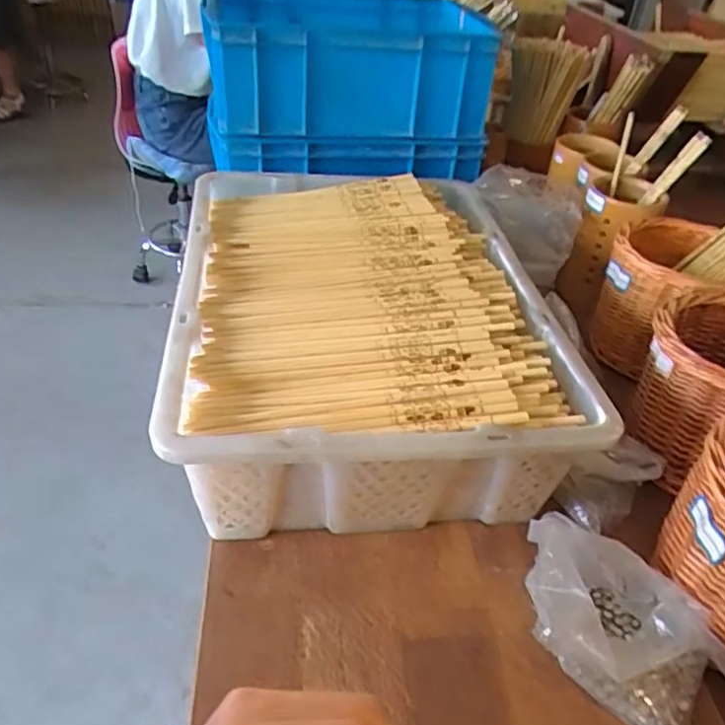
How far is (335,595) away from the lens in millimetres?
509

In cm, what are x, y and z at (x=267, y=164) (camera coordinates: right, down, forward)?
(-14.0, -29.2, 92.4)

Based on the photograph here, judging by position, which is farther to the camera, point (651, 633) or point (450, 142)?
point (450, 142)

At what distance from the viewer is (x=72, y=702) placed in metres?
1.28

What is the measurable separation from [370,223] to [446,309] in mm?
184

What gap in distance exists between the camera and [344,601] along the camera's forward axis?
0.51 metres

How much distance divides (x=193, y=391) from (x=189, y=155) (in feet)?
5.59

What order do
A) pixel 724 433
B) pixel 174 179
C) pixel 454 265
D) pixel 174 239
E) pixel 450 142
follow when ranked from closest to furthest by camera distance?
pixel 724 433 → pixel 454 265 → pixel 450 142 → pixel 174 179 → pixel 174 239

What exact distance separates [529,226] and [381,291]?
0.30 m

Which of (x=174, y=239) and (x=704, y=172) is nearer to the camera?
(x=704, y=172)

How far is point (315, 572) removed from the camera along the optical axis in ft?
1.73

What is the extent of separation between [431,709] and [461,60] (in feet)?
2.59

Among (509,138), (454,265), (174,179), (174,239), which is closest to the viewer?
(454,265)

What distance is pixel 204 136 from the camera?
1.82 metres

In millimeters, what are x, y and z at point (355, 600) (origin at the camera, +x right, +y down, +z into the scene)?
(-6, 192, 506)

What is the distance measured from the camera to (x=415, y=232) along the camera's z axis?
0.69 m

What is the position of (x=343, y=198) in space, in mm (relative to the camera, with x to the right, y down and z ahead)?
(-23, -196, 750)

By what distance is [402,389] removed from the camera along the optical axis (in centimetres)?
50.5

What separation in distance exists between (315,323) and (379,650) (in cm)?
27.3

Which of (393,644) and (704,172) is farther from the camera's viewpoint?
(704,172)

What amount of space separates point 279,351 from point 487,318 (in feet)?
0.62

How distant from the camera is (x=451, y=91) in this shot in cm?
89.0

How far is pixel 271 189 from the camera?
83.2 centimetres
